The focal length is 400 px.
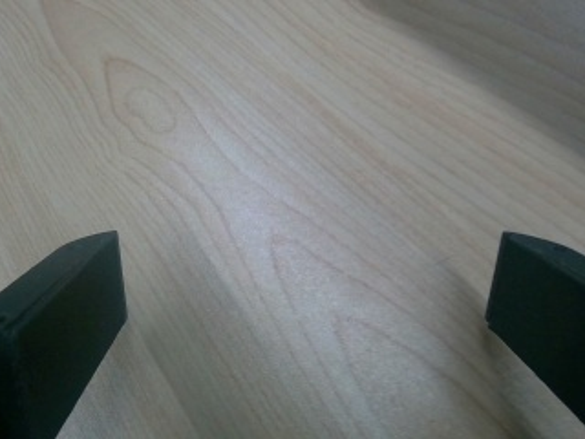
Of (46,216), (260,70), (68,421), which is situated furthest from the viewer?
(260,70)

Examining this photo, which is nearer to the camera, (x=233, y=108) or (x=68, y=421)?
(x=68, y=421)

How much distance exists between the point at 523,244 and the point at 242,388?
0.068 metres

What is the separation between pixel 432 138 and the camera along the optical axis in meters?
0.123

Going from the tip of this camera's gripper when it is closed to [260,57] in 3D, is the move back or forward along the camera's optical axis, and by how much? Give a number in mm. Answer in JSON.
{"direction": "forward", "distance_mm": 24}

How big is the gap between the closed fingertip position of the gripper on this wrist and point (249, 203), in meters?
0.018

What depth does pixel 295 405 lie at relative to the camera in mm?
92

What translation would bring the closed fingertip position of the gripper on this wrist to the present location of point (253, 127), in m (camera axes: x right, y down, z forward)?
(-0.015, -0.035, 0.011)

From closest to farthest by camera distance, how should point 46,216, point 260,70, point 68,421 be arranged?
point 68,421, point 46,216, point 260,70

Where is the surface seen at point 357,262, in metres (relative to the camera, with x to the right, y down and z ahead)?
(0.017, 0.011, 0.107)

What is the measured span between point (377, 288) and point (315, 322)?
19mm

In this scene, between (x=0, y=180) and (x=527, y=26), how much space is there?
18.3 centimetres

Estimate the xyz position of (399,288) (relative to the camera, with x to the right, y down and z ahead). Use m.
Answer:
(0.027, 0.018, 0.104)

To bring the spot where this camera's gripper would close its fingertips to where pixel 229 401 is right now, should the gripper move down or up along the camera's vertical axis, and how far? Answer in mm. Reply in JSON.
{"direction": "down", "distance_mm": 36}

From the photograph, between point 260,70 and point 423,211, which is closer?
point 423,211

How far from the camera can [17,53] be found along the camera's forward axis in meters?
0.139

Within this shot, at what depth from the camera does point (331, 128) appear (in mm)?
124

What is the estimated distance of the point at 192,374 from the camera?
0.312 feet

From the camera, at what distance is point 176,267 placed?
106 millimetres

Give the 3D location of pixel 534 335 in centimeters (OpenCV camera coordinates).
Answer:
(4.5, 2.2, 7.6)

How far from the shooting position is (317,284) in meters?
0.105

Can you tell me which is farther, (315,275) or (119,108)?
(119,108)

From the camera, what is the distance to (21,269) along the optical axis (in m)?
0.106

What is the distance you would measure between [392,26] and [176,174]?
92 mm

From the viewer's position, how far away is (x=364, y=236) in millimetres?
110

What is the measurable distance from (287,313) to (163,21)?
117 millimetres

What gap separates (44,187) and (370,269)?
0.099 m
